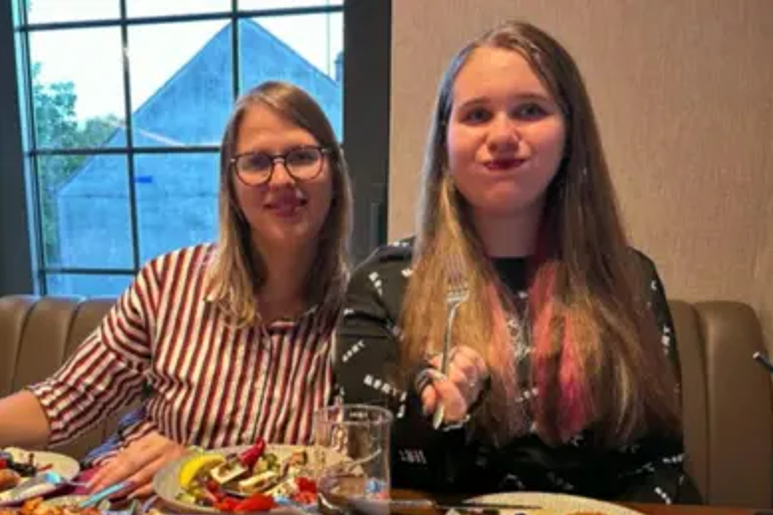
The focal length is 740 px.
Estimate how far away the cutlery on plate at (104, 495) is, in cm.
102.8
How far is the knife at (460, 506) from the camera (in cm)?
98.0
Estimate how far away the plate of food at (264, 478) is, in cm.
106.0
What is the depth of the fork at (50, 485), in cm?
111.0
